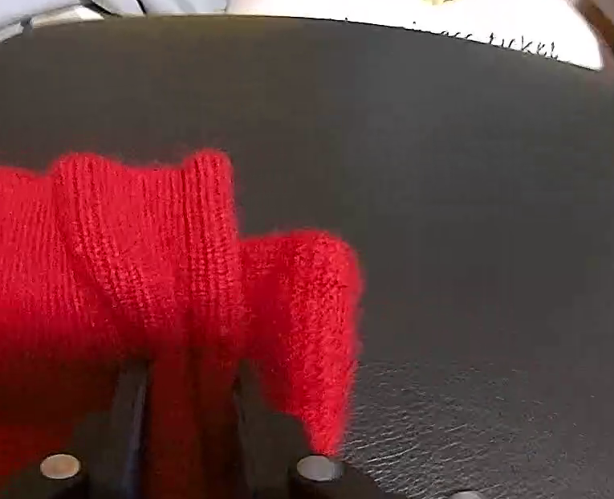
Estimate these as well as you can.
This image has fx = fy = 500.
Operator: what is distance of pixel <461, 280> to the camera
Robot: 7.2 inches
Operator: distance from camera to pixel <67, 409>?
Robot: 4.5 inches
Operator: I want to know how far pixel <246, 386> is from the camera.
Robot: 4.0 inches
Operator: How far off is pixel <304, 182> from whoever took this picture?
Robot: 8.2 inches
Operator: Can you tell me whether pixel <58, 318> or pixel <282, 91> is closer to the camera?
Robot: Pixel <58, 318>
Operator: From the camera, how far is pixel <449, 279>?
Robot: 7.2 inches
